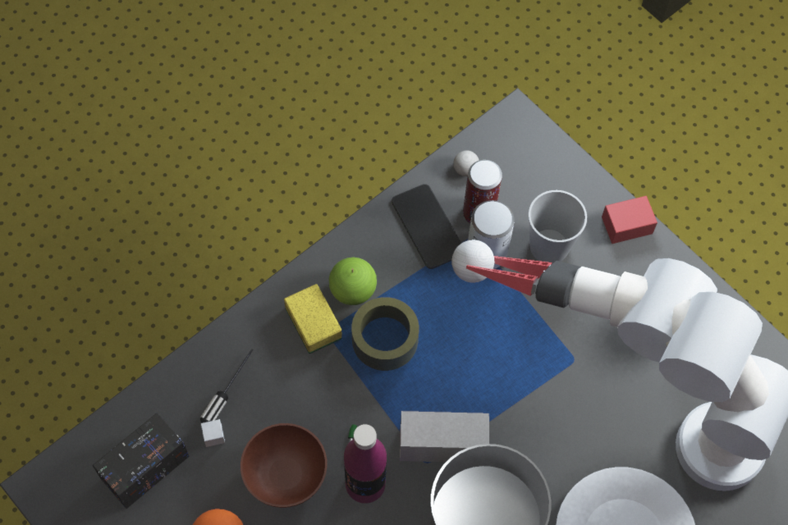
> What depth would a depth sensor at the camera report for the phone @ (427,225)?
2.20 m
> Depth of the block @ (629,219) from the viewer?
2.17 m
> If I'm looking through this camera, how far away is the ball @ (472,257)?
1.91 m
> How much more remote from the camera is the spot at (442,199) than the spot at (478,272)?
0.32 m
